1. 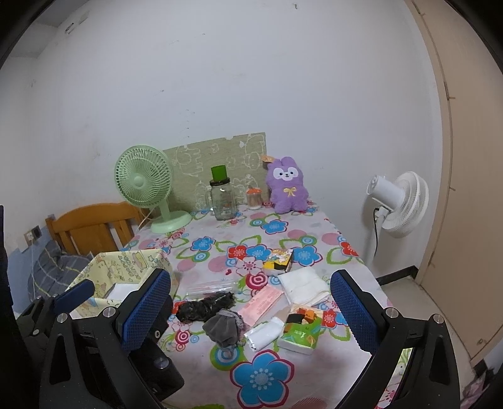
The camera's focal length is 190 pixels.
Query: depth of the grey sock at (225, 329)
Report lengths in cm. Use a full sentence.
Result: The grey sock at (225, 329) has a depth from the camera of 24.5 cm.
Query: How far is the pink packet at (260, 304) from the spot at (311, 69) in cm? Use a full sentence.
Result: Measured in 3D, the distance from the pink packet at (260, 304) to the spot at (311, 69) is 82.8 cm.
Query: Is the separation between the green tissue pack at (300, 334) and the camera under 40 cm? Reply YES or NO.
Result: YES
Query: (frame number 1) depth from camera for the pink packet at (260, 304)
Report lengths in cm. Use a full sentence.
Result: From where the picture was taken, the pink packet at (260, 304) is about 31.1 cm away.
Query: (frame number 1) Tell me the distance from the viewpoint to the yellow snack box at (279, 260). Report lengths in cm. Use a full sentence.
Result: Along the camera's viewing axis, the yellow snack box at (279, 260) is 39.9 cm out.
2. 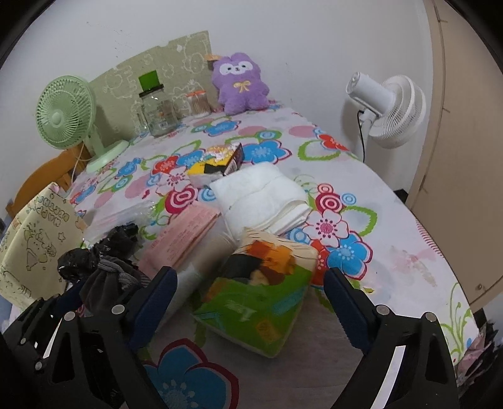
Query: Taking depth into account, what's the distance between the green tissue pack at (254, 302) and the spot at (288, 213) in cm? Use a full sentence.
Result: The green tissue pack at (254, 302) and the spot at (288, 213) are 7.7 cm apart.
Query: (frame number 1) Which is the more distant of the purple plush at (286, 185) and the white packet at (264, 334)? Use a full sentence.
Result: Of the purple plush at (286, 185) and the white packet at (264, 334), the camera is farther from the purple plush.
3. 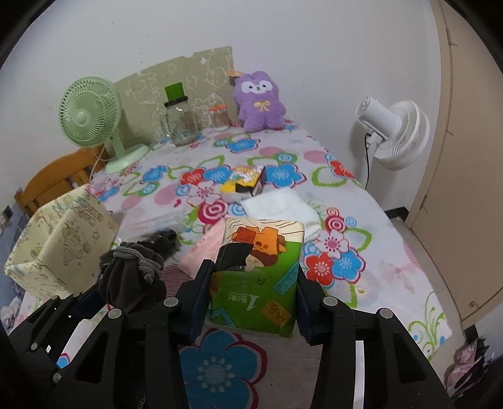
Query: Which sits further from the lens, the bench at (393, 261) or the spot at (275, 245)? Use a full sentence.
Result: Ranking the spot at (275, 245) and the bench at (393, 261) by depth, the farther comes out as the bench at (393, 261).
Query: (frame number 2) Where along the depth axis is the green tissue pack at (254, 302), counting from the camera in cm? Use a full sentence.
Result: The green tissue pack at (254, 302) sits 9.5 cm from the camera.
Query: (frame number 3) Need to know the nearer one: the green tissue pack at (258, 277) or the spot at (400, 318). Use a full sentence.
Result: Comparing how far the green tissue pack at (258, 277) and the spot at (400, 318) are from the camera, the nearer is the green tissue pack at (258, 277).
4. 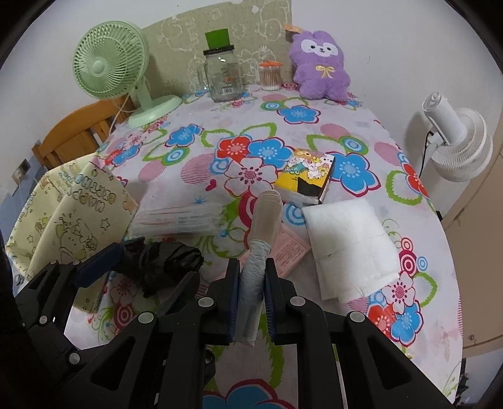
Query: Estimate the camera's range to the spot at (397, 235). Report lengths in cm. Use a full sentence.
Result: From where the picture was taken, the spot at (397, 235) is about 16.1 cm away.
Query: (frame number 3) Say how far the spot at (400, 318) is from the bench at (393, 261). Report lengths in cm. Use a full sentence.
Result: distance from the spot at (400, 318) to the bench at (393, 261) is roughly 6.8 cm
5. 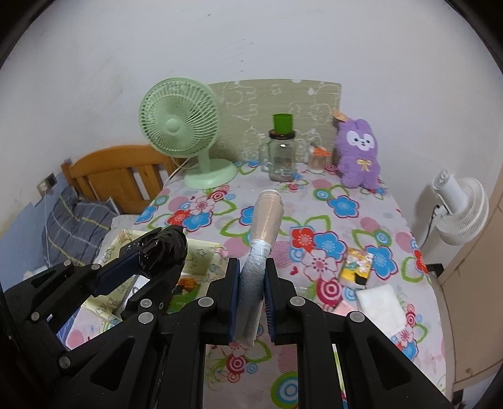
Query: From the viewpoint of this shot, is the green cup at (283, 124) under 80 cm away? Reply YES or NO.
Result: YES
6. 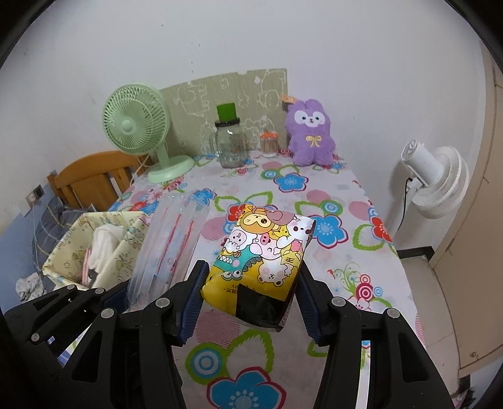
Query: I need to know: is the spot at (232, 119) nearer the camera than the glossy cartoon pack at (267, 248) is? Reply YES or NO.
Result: NO
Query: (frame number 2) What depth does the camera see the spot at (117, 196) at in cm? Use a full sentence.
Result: The camera is separated from the spot at (117, 196) by 27.2 cm.
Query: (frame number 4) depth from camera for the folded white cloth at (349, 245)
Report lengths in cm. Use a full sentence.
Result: The folded white cloth at (349, 245) has a depth from the camera of 14.1 cm.
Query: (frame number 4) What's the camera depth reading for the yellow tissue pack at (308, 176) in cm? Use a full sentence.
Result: Seen from the camera, the yellow tissue pack at (308, 176) lies at a depth of 18.9 cm.
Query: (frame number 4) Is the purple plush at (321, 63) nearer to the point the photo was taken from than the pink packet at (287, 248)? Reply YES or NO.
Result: NO
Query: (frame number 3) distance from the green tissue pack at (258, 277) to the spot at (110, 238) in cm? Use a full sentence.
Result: The distance of the green tissue pack at (258, 277) from the spot at (110, 238) is about 26.3 cm.
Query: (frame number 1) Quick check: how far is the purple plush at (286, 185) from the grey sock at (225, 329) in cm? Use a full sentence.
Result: The straight-line distance between the purple plush at (286, 185) and the grey sock at (225, 329) is 52.1 cm.
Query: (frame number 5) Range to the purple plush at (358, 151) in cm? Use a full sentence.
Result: The distance from the camera to the purple plush at (358, 151) comes out to 46.0 cm.
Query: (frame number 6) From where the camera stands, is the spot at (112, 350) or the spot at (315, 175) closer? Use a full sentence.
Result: Of the spot at (315, 175) and the spot at (112, 350), the one nearer the lens is the spot at (112, 350).
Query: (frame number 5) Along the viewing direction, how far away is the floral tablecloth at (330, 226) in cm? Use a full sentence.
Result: The picture puts the floral tablecloth at (330, 226) at a depth of 39.4 cm.
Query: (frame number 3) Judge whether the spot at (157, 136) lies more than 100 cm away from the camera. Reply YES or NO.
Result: NO
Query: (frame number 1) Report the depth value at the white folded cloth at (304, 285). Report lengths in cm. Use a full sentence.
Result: The white folded cloth at (304, 285) sits 31.6 cm from the camera.
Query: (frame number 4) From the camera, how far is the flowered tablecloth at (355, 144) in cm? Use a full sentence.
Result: The range from the camera to the flowered tablecloth at (355, 144) is 25.5 cm.
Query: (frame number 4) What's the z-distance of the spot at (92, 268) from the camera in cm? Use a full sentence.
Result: Relative to the camera, the spot at (92, 268) sits at a depth of 10.8 cm.
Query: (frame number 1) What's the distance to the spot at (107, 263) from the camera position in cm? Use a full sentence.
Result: The camera sees the spot at (107, 263) at a depth of 36.2 cm.
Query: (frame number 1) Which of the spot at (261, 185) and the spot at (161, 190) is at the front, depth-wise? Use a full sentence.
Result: Comparing how far the spot at (261, 185) and the spot at (161, 190) are from the camera, the nearer is the spot at (161, 190).
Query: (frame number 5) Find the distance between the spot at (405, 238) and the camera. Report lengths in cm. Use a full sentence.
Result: From where the picture was taken, the spot at (405, 238) is about 33.9 cm away.
